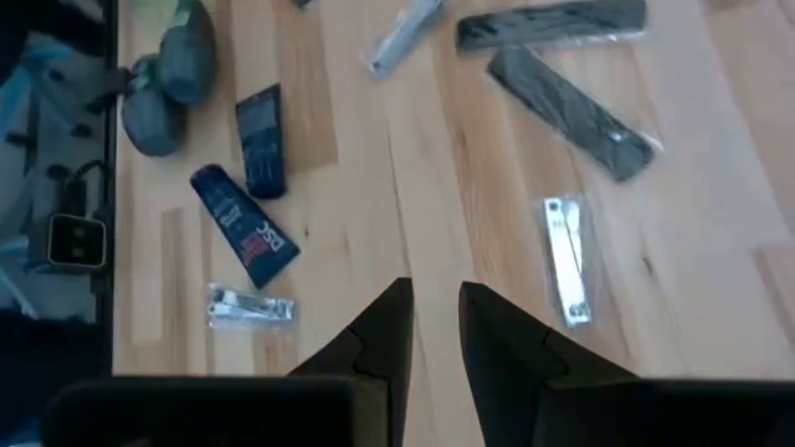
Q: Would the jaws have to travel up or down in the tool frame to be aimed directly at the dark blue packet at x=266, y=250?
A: down
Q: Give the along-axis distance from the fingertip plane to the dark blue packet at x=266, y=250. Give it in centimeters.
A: 18.9 cm
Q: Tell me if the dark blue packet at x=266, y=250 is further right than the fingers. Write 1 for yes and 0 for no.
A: 0
